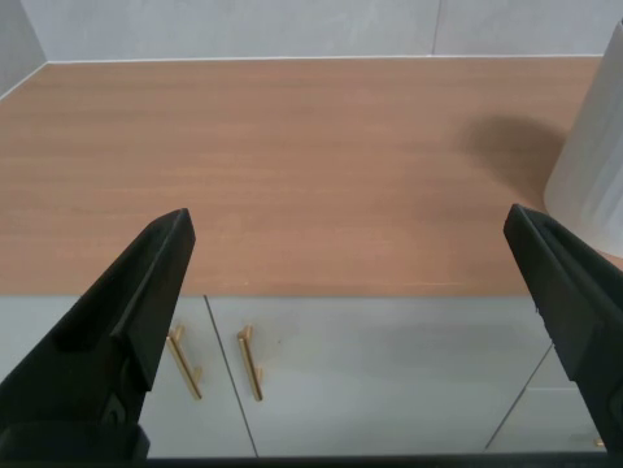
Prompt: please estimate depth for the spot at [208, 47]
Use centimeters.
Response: ~83.3 centimeters

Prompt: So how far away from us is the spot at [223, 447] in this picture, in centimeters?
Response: ~80.0 centimeters

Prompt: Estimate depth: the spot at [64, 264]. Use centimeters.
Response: ~44.6 centimeters

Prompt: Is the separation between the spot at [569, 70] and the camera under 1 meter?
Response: yep

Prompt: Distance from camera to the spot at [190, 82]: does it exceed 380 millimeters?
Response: yep

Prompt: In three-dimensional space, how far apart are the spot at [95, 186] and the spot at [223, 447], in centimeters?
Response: ~54.7 centimeters

